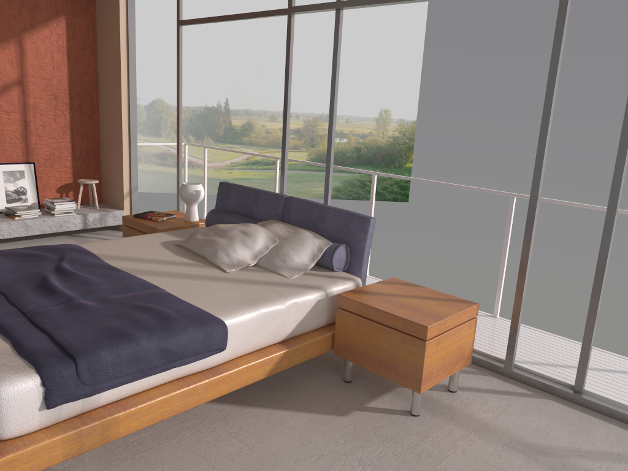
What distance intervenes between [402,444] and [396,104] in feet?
72.6

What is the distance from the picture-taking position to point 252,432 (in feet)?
9.15

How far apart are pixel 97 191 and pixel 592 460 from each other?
6.18m

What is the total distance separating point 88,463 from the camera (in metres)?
2.48

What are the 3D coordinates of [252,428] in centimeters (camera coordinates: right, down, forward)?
(-32, 100, 281)

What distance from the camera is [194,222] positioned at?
4875 mm

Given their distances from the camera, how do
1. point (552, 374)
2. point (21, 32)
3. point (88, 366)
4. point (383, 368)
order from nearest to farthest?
point (88, 366) → point (383, 368) → point (552, 374) → point (21, 32)

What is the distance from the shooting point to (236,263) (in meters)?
3.61

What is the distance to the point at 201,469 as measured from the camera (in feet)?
8.15

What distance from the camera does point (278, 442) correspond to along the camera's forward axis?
2.71 m

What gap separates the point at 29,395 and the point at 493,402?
2.46 metres

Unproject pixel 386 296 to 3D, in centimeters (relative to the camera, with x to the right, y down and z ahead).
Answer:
(43, 36, 324)

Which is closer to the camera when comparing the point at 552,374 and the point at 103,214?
the point at 552,374

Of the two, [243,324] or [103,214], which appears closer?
[243,324]

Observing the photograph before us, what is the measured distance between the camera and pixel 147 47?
21.9m

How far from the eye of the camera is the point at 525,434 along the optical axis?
2.91 m

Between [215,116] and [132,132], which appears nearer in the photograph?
[132,132]

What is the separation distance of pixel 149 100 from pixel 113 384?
2183cm

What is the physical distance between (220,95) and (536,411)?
21329 millimetres

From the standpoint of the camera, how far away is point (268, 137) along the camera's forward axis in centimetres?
2331

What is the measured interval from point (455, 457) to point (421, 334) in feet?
2.02

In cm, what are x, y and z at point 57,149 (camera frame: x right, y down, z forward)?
(-307, -102, 651)

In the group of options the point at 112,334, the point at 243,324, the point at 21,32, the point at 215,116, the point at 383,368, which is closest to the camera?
the point at 112,334
